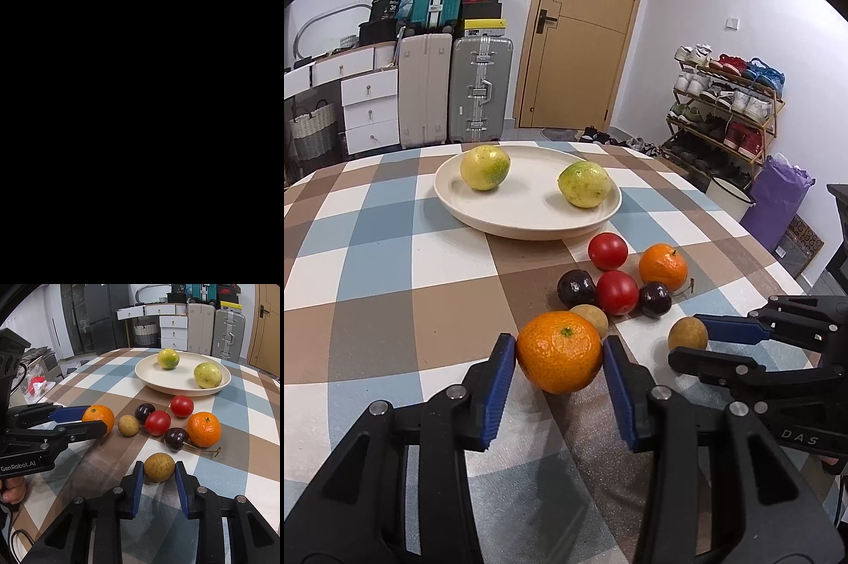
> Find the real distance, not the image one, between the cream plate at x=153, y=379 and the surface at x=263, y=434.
22.7 cm
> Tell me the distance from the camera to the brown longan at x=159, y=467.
10.5 cm
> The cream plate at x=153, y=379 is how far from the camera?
26.0 cm
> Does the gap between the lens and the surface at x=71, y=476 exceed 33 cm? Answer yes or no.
no
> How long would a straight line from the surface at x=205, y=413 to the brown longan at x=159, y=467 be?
7.9 cm
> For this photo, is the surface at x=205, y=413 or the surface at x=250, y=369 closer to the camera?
the surface at x=205, y=413
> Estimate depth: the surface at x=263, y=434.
13.3 cm
